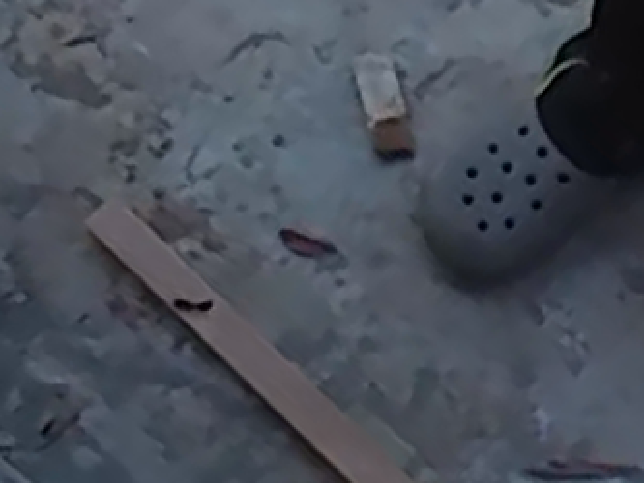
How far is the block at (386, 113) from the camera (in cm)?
107.8
